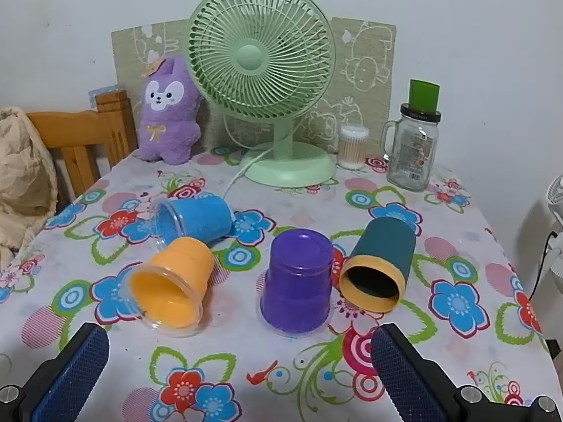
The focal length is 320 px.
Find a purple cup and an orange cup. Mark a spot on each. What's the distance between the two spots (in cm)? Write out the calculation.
Purple cup: pixel (293, 305), depth ≈ 26.0 cm
Orange cup: pixel (188, 261), depth ≈ 28.3 cm
Offset across the image ≈ 9.9 cm
Depth offset = 28.3 − 26.0 = 2.3 cm
Total distance = √(offset across the image² + depth offset²) = √(9.9² + 2.3²) = 10.2 cm
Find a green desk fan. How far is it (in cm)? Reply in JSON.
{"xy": [259, 55], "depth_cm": 35.6}
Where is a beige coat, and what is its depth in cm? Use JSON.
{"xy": [3, 203], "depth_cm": 67.0}
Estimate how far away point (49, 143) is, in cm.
72.4
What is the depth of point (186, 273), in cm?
26.7
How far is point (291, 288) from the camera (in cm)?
25.2
